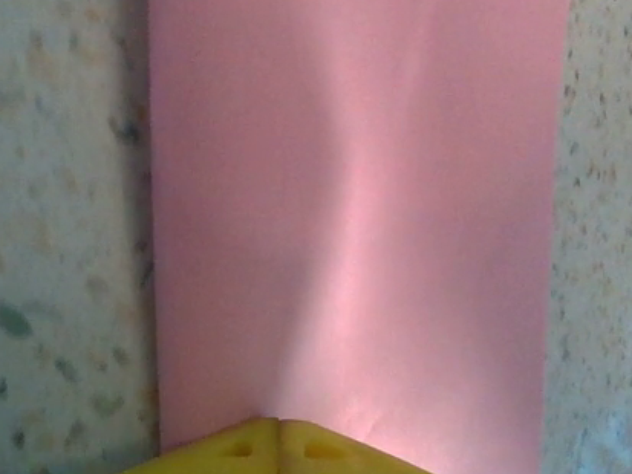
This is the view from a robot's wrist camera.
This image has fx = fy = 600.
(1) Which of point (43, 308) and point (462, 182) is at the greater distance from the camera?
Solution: point (462, 182)
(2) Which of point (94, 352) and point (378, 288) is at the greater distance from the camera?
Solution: point (378, 288)
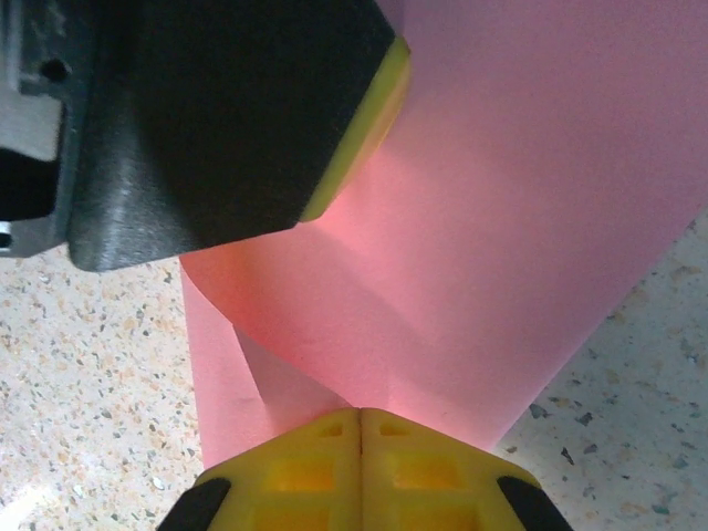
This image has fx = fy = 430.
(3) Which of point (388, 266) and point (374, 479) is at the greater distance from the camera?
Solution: point (388, 266)
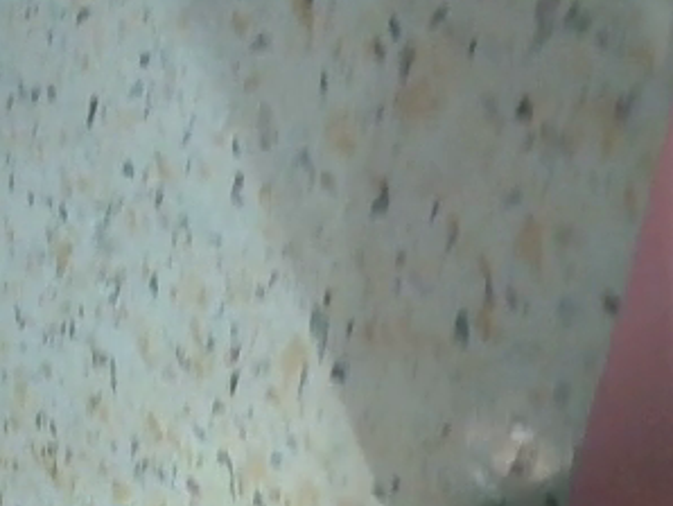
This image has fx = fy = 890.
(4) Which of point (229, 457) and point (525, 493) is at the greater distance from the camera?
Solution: point (229, 457)
